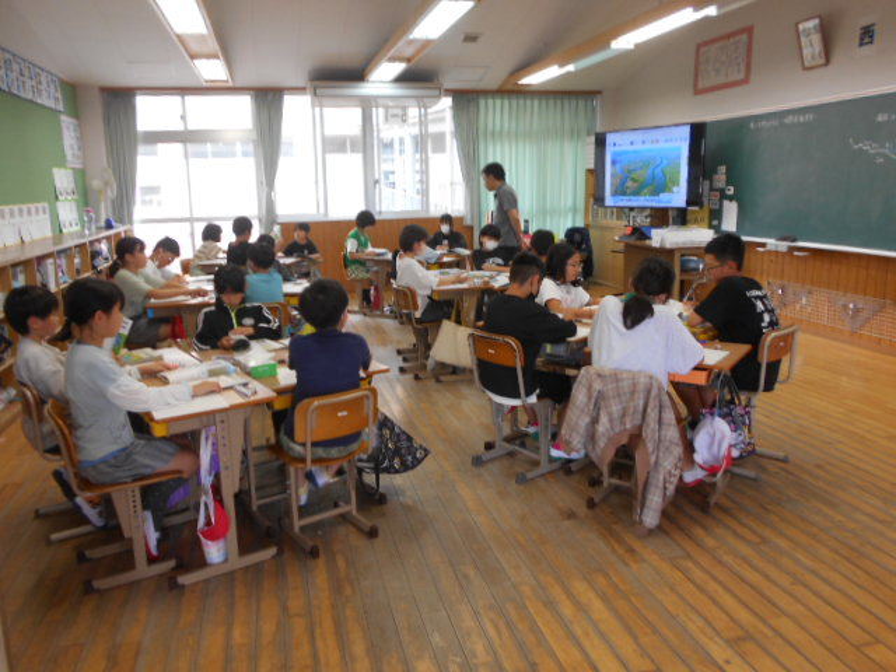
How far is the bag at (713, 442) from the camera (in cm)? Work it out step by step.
Opposite edges: (713, 414), (713, 473)
True size ≈ 25.7 cm
Size in the image = 473 - 414 = 59 px
Focal length ≈ 670 px
Distance = focal length × true size / size in the image = 670 × 25.7 / 59 = 291.8 cm
